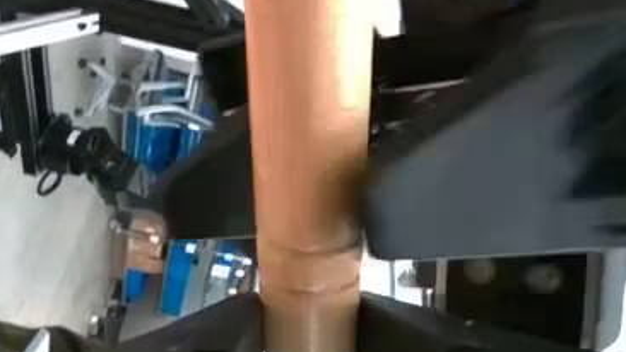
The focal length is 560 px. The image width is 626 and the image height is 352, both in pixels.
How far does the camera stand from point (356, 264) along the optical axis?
9.5 cm

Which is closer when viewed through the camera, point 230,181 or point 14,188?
point 230,181

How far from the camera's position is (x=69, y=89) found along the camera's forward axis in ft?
11.38

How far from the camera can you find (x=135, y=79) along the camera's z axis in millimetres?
3937

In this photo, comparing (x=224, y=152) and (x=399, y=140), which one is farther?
(x=224, y=152)

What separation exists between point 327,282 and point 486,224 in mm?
27

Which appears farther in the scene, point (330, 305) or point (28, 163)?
point (28, 163)

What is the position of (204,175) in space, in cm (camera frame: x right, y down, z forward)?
(-2.2, 0.0, 10.9)

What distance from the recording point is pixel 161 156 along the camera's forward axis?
14.806 feet

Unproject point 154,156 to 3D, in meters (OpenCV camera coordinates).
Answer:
(-1.308, -0.163, 4.490)

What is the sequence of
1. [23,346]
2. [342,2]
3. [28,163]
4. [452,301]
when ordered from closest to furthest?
[342,2]
[452,301]
[28,163]
[23,346]

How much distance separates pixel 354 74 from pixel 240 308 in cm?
4.1

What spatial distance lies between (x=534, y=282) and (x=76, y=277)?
5.14 meters

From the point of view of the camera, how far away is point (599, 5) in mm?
92

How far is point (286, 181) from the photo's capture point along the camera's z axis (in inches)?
3.42

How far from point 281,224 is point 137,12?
53.4cm

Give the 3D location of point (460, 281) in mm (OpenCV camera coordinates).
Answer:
(42, 31, 164)

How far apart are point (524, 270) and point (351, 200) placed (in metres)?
0.09

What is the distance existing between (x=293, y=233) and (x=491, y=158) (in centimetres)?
3.2

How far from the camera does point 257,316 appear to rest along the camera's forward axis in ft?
0.29

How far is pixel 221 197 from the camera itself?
109 millimetres

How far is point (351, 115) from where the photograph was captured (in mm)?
86

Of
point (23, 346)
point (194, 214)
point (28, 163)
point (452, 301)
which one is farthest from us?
point (23, 346)
